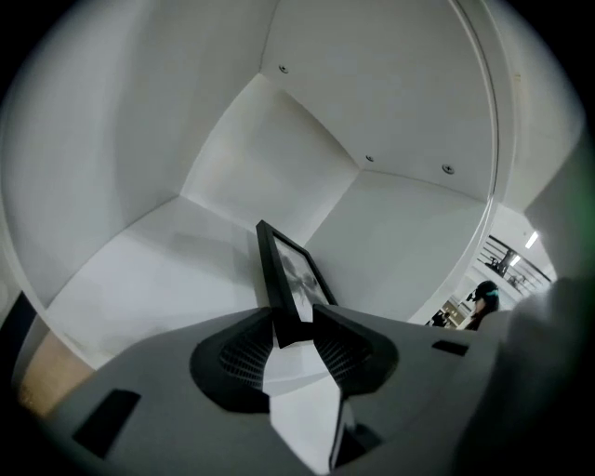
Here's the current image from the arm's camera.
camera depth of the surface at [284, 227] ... 11 in
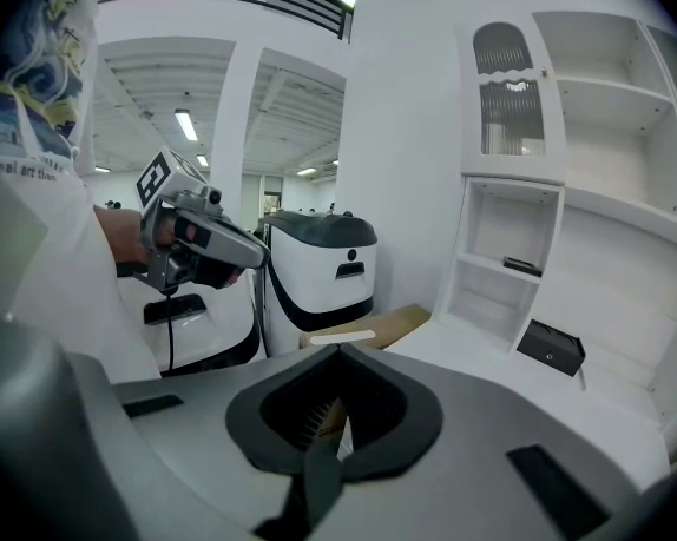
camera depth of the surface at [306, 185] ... 151 in
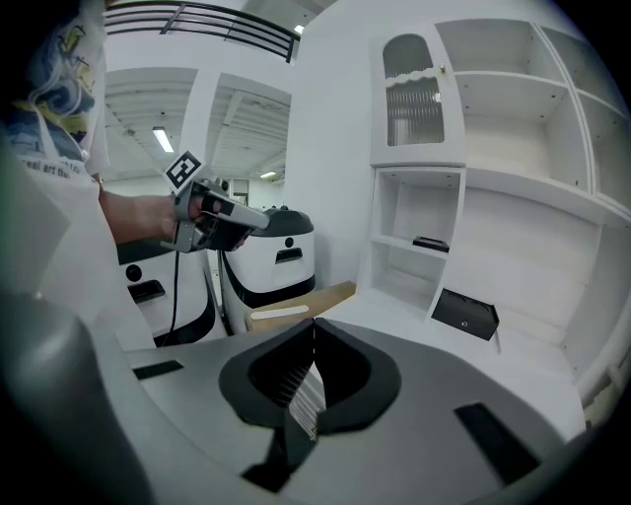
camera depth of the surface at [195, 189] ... 7 in
